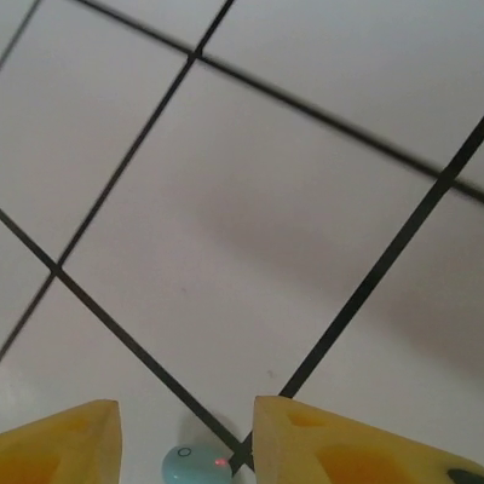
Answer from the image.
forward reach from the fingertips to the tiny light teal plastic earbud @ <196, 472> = 2.8 centimeters
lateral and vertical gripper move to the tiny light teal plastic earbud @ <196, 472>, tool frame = right by 0.4 centimeters, down by 5.0 centimeters
